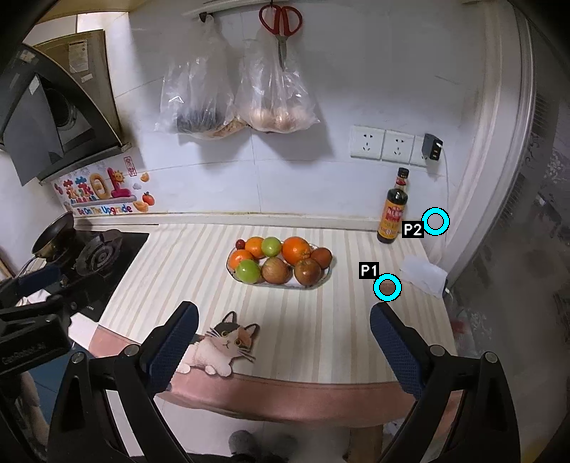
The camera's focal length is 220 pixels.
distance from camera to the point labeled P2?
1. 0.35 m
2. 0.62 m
2
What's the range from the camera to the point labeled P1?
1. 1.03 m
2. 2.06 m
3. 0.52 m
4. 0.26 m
3
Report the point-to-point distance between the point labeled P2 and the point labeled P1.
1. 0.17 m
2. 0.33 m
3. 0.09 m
2
